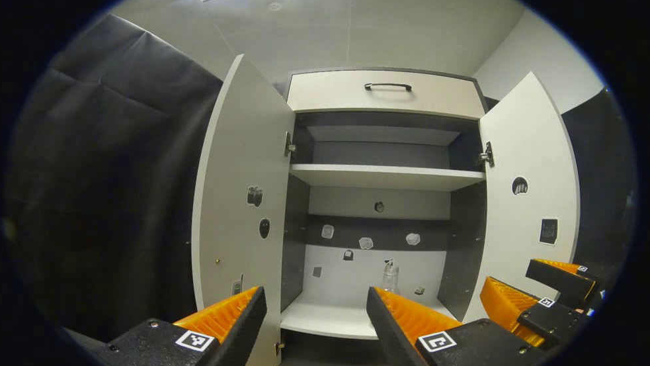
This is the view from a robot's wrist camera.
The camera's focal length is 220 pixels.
Query: Determine whether the spot at (311, 295) or the bottom shelf at (326, 320) is closer to the camera.
Result: the bottom shelf at (326, 320)
Query: please estimate depth for the cabinet at (385, 90)
No need to be exact.
Result: 46cm
Query: Would you say the spot at (238, 137) or the spot at (232, 318) is farther from the camera?
Result: the spot at (238, 137)
Query: Would you say the spot at (376, 84) or the spot at (422, 228) is farther from the camera?
Result: the spot at (422, 228)
